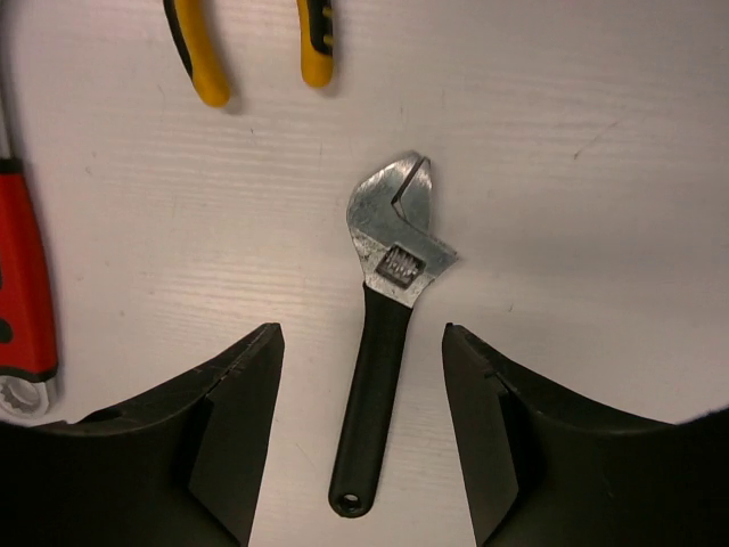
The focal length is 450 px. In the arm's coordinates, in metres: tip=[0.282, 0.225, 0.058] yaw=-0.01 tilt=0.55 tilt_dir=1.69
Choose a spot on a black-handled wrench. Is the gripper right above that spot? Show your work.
Black-handled wrench: at (388, 211)
Where the gripper would land: (370, 286)
Offset right in the image ≈ 0.008 m
Offset up in the image ≈ 0.033 m
Image right, in the arm's axes = (cos(yaw), sin(yaw)) = (cos(-0.01), sin(-0.01)) = (1.000, -0.010)
Image up, in the arm's axes = (-sin(yaw), cos(yaw)) = (0.010, 1.000)
Move = offset right · image right + offset up · image up = 0.008 · (1.000, -0.010) + 0.033 · (0.010, 1.000) = (0.008, 0.033) m
Goal = tip + move = (0.282, 0.225) + (0.008, 0.033) = (0.290, 0.258) m
Length of the move = √(0.008² + 0.033²) = 0.034 m
Lined up (within 0.02 m)? 0.034 ≥ 0.02, so no
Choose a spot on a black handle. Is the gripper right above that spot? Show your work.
Black handle: at (360, 452)
Where the gripper would land: (370, 286)
Offset right in the image ≈ -0.006 m
Offset up in the image ≈ -0.088 m
Image right, in the arm's axes = (cos(yaw), sin(yaw)) = (cos(-0.01), sin(-0.01)) = (1.000, -0.010)
Image up, in the arm's axes = (-sin(yaw), cos(yaw)) = (0.010, 1.000)
Move = offset right · image right + offset up · image up = -0.006 · (1.000, -0.010) + (-0.088) · (0.010, 1.000) = (-0.007, -0.088) m
Goal = tip + move = (0.282, 0.225) + (-0.007, -0.088) = (0.275, 0.137) m
Length of the move = √((-0.007)² + (-0.088)²) = 0.088 m
Lined up (within 0.02 m)? 0.088 ≥ 0.02, so no
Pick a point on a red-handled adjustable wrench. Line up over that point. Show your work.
Red-handled adjustable wrench: at (29, 356)
Where the gripper would land: (370, 286)
Offset right in the image ≈ -0.165 m
Offset up in the image ≈ -0.036 m
Image right, in the arm's axes = (cos(yaw), sin(yaw)) = (cos(-0.01), sin(-0.01)) = (1.000, -0.010)
Image up, in the arm's axes = (-sin(yaw), cos(yaw)) = (0.010, 1.000)
Move = offset right · image right + offset up · image up = -0.165 · (1.000, -0.010) + (-0.036) · (0.010, 1.000) = (-0.165, -0.034) m
Goal = tip + move = (0.282, 0.225) + (-0.165, -0.034) = (0.117, 0.191) m
Length of the move = √((-0.165)² + (-0.034)²) = 0.168 m
Lined up to begin with (within 0.02 m)? 0.168 ≥ 0.02, so no
